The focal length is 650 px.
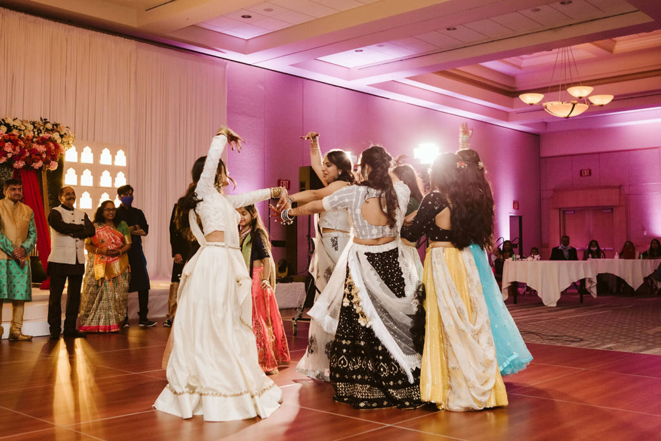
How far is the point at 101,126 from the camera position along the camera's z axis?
9203mm

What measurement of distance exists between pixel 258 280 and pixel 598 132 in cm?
1418

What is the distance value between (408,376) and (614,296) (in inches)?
427

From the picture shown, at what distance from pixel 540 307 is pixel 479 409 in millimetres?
7444

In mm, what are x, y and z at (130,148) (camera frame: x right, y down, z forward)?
(-2939, -1060, 9508)

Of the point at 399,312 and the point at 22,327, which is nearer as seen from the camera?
the point at 399,312

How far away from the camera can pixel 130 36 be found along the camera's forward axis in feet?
31.7

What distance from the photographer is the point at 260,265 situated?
16.8ft

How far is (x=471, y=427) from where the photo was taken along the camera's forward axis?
3359 millimetres

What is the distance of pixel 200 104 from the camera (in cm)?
1041

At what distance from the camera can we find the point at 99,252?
23.7 feet

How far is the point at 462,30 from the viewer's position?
9891 mm

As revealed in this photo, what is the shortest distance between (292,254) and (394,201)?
7088 mm

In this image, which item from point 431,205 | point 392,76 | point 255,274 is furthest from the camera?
point 392,76

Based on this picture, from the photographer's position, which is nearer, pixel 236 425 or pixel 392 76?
pixel 236 425

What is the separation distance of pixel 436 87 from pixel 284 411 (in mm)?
10680

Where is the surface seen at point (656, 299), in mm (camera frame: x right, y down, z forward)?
(6057, 1477, 12062)

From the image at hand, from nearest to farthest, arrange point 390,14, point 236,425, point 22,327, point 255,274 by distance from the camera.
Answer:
1. point 236,425
2. point 255,274
3. point 22,327
4. point 390,14

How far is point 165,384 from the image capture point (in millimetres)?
4449

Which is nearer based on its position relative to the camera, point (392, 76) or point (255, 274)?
point (255, 274)

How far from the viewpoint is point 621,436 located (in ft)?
10.5

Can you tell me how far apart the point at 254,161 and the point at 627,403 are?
811 cm

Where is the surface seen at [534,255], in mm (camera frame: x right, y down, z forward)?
(3896, 667, 12406)
